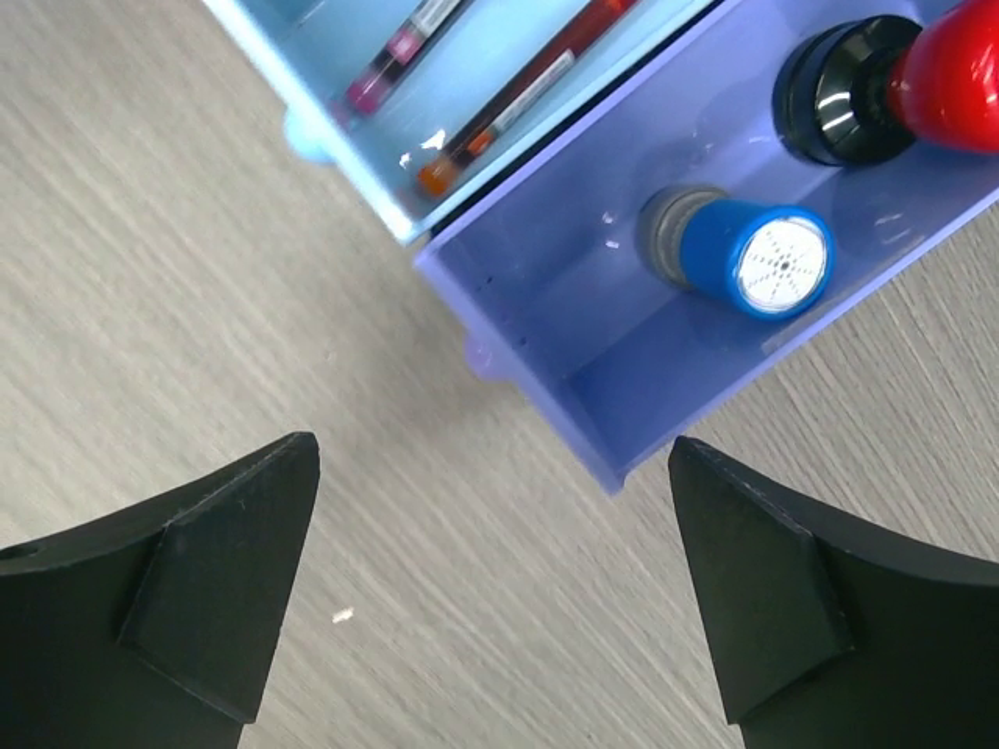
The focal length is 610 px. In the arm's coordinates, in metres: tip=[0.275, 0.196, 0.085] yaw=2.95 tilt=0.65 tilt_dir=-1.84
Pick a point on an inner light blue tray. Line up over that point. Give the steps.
Inner light blue tray: at (309, 46)
Going straight down, the gripper lands at: (481, 379)
Gap right in the picture ≈ -0.052 m
Gap up in the picture ≈ 0.106 m
Picture right, in the arm's axes = (cos(yaw), sin(yaw)) = (cos(2.95), sin(2.95)) = (-0.982, 0.190)
Picture up, in the arm's axes = (-sin(yaw), cos(yaw)) = (-0.190, -0.982)
Move = gap right × picture right + gap up × picture up = -0.052 × (-0.982, 0.190) + 0.106 × (-0.190, -0.982) = (0.031, -0.114) m
New position = tip + move = (0.275, 0.196) + (0.031, -0.114) = (0.306, 0.082) m
Length of the move = √(0.031² + (-0.114)²) = 0.118 m
Lined up before the move (within 0.02 m)? 0.118 ≥ 0.02, so no
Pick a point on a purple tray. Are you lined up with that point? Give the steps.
Purple tray: at (622, 358)
Going straight down, the gripper lands at: (481, 379)
Gap right in the picture ≈ 0.045 m
Gap up in the picture ≈ 0.012 m
Picture right, in the arm's axes = (cos(yaw), sin(yaw)) = (cos(2.95), sin(2.95)) = (-0.982, 0.190)
Picture up, in the arm's axes = (-sin(yaw), cos(yaw)) = (-0.190, -0.982)
Move = gap right × picture right + gap up × picture up = 0.045 × (-0.982, 0.190) + 0.012 × (-0.190, -0.982) = (-0.046, -0.003) m
New position = tip + move = (0.275, 0.196) + (-0.046, -0.003) = (0.229, 0.193) m
Length of the move = √((-0.046)² + (-0.003)²) = 0.046 m
Lined up (within 0.02 m)? 0.046 ≥ 0.02, so no
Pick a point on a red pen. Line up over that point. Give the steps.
Red pen: at (553, 63)
Going straight down, the gripper lands at: (481, 379)
Gap right in the picture ≈ 0.021 m
Gap up in the picture ≈ 0.101 m
Picture right, in the arm's axes = (cos(yaw), sin(yaw)) = (cos(2.95), sin(2.95)) = (-0.982, 0.190)
Picture up, in the arm's axes = (-sin(yaw), cos(yaw)) = (-0.190, -0.982)
Move = gap right × picture right + gap up × picture up = 0.021 × (-0.982, 0.190) + 0.101 × (-0.190, -0.982) = (-0.040, -0.095) m
New position = tip + move = (0.275, 0.196) + (-0.040, -0.095) = (0.235, 0.101) m
Length of the move = √((-0.040)² + (-0.095)²) = 0.103 m
Lined up before the move (within 0.02 m)? 0.103 ≥ 0.02, so no
